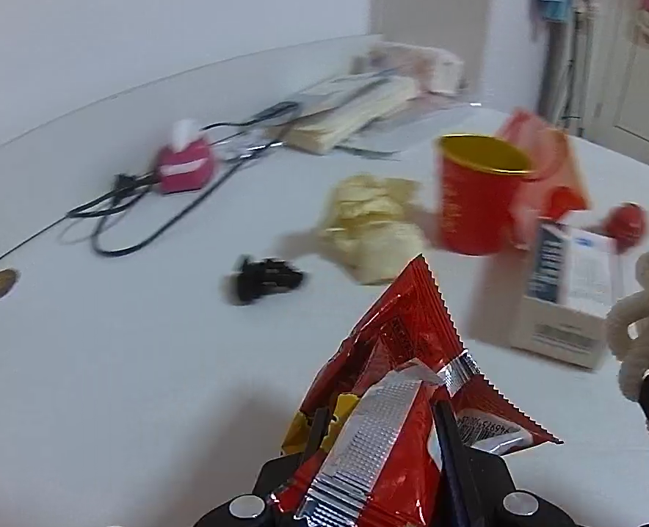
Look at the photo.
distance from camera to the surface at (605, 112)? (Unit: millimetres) 2582 mm
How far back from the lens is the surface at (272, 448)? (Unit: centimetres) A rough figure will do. 22 cm
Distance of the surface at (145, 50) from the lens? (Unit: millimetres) 439 mm
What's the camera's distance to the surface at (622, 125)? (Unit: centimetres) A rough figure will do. 252 cm
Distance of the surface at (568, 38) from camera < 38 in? No
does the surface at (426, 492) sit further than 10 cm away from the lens No
